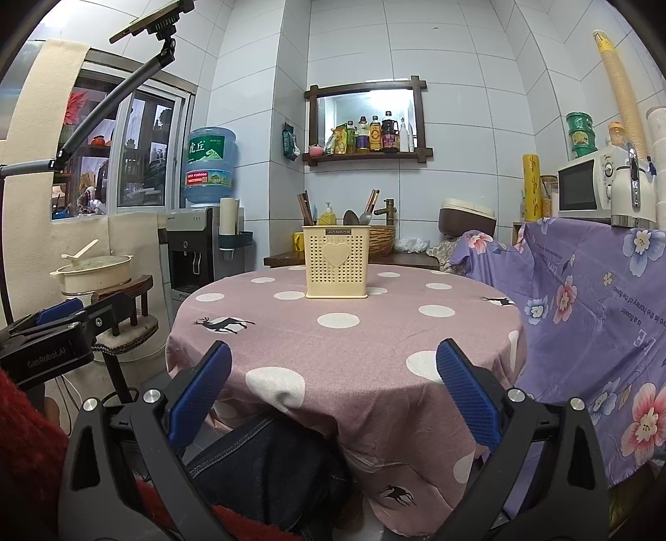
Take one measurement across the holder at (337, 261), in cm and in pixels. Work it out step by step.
Real size: about 12.9 cm
Edges: (305, 261), (367, 261)
Size in the image = 367 - 305 = 62 px
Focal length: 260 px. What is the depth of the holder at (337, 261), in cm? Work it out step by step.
Distance from the camera = focal length * real size / size in the image = 260 * 12.9 / 62 = 54.1 cm
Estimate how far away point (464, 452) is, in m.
0.24
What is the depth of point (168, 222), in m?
1.06
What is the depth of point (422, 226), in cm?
137.1
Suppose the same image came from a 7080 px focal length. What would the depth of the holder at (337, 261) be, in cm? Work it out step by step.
Distance from the camera = focal length * real size / size in the image = 7080 * 12.9 / 62 = 1473.1 cm
